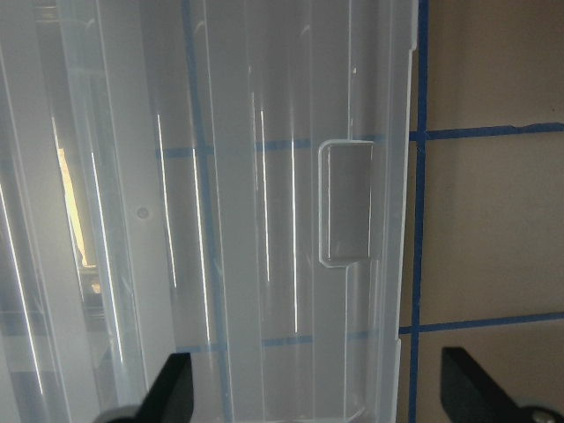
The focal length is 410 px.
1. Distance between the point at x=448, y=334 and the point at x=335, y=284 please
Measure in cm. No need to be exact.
Close to 17 cm.
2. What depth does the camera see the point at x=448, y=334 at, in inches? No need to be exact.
The depth is 20 in.
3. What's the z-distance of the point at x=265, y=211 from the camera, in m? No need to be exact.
Approximately 0.46 m.
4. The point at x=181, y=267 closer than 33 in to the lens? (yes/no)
Yes
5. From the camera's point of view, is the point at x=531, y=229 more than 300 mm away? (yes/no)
Yes
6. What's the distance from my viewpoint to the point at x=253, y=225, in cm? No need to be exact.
That's 46 cm.
